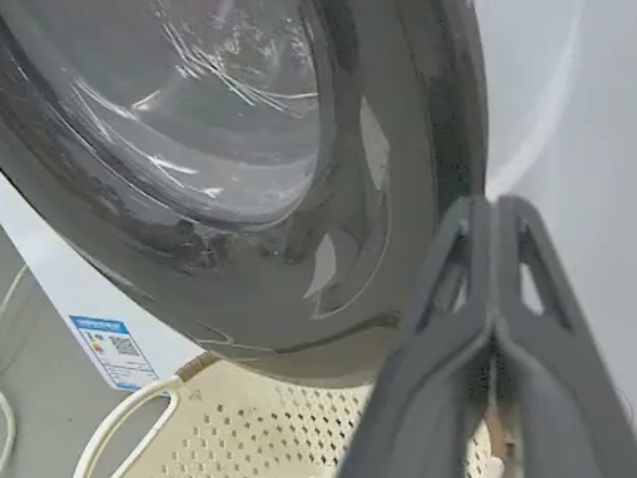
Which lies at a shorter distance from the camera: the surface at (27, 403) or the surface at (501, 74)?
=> The surface at (501, 74).
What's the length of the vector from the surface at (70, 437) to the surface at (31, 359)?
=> Roughly 17.2 cm.
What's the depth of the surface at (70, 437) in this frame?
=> Roughly 87.7 cm.
